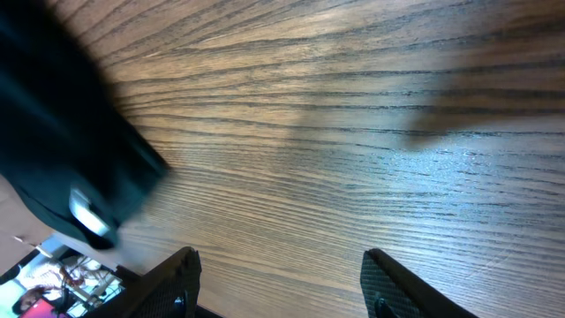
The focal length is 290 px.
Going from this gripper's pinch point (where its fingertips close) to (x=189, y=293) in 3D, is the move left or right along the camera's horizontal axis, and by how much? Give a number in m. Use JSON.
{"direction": "left", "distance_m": 0.028}

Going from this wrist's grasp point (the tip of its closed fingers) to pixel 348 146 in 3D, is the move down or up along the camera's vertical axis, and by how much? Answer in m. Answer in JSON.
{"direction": "up", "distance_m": 0.040}

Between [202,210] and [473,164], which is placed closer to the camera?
[473,164]

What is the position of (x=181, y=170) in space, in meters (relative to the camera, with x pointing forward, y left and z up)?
(0.197, 0.068, -0.008)

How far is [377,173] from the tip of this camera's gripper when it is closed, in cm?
5.5

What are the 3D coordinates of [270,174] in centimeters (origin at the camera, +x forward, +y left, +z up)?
(15.3, 0.5, -0.9)

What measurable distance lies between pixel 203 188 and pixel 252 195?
0.044 meters

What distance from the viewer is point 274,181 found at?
155mm

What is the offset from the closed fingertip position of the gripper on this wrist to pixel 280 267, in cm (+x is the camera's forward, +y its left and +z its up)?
(12.2, 0.0, -4.8)

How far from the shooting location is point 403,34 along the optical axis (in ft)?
0.271

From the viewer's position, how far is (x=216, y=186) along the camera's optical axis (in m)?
0.188

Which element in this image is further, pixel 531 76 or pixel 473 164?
pixel 473 164

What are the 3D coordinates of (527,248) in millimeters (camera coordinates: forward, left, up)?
(106, -92, -34)

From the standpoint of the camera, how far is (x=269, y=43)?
10.5cm

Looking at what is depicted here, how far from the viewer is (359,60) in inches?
3.67

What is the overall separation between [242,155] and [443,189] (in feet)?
0.312

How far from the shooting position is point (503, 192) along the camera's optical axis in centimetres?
9.7

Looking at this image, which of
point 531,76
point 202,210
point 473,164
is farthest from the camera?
point 202,210

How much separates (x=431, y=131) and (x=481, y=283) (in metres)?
0.083

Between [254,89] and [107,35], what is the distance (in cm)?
8.9

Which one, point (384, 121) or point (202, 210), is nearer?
point (384, 121)

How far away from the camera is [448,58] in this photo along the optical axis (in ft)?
0.265

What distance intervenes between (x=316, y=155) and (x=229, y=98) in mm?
48

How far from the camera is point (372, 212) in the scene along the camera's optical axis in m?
0.133

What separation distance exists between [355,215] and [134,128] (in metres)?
0.154

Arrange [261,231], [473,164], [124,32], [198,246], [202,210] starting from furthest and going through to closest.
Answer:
[198,246] → [202,210] → [261,231] → [124,32] → [473,164]

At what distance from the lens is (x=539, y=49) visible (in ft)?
0.230
